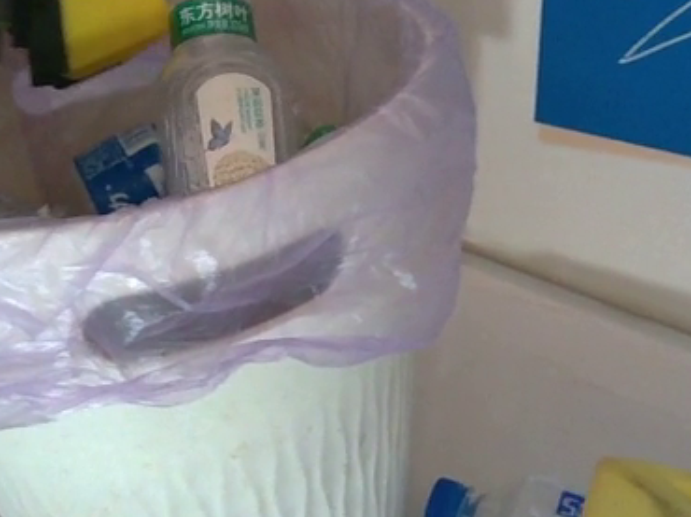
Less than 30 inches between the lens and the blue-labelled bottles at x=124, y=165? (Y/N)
Y

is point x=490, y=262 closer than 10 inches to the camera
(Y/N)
N

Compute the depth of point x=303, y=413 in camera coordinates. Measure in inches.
Close to 11.1 inches.

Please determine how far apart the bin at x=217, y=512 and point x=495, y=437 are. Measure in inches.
It's about 10.2 inches.

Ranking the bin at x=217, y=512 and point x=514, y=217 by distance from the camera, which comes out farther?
Point x=514, y=217 is further away.

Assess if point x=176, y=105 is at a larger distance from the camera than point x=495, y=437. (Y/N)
N

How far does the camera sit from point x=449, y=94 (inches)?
Its depth is about 10.1 inches.

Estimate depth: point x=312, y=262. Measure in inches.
I'd say 8.8 inches.

